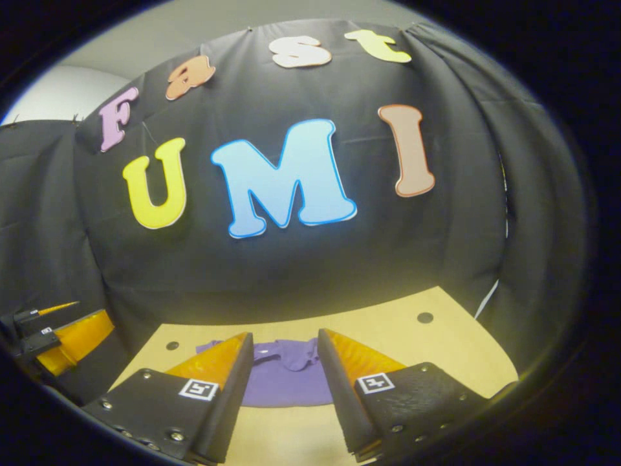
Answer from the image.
larger camera distance the surface at (x=194, y=236) or the garment at (x=288, y=376)	the surface at (x=194, y=236)
camera depth of the surface at (x=172, y=235)	57 cm
depth of the surface at (x=299, y=321)	65 cm
camera range to the surface at (x=146, y=210)	53 cm
